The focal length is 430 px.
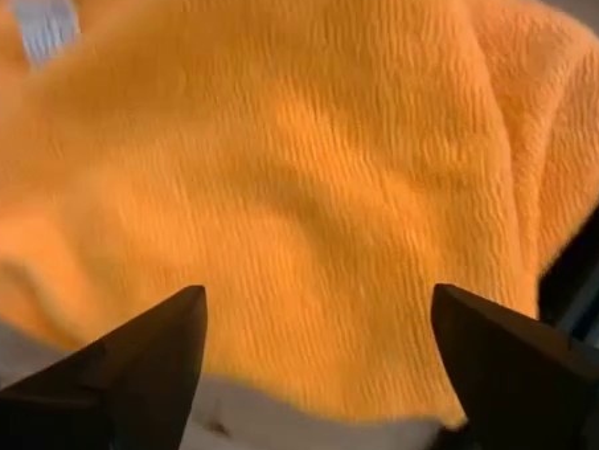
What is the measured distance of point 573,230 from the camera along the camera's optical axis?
164 millimetres

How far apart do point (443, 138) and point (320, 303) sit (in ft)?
0.22

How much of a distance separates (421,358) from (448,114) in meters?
0.08

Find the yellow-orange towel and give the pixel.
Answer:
[290,189]

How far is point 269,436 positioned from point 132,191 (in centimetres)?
12.3

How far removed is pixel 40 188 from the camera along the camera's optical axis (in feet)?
0.49

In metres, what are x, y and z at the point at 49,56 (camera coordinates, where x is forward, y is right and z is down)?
(0.144, -0.086, -0.058)

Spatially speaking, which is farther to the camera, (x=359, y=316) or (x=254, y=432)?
(x=254, y=432)

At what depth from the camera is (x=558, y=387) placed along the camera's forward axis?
6.6cm

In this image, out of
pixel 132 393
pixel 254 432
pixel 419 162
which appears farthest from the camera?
pixel 254 432

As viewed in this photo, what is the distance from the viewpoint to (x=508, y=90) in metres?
0.15

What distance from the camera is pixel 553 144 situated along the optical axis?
0.501 feet

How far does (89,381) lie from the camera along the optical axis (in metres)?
0.06

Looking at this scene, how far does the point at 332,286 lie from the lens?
5.93 inches

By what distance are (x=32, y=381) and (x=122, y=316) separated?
0.10 meters

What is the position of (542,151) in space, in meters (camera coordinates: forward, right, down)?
(0.149, 0.083, -0.025)

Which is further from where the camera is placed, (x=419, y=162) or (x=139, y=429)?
(x=419, y=162)

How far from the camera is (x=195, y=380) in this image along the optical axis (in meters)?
0.10
